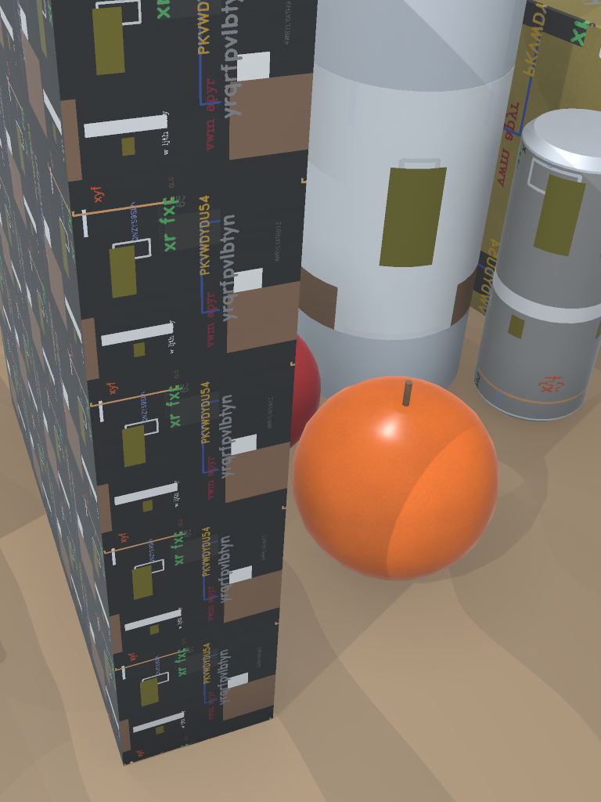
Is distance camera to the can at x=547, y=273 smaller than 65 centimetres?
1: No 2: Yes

2: Yes

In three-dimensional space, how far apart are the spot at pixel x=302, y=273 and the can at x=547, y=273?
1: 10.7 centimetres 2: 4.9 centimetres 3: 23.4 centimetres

1: 10.7 centimetres

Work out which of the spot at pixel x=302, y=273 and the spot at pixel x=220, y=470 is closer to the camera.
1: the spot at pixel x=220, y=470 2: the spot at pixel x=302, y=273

1: the spot at pixel x=220, y=470

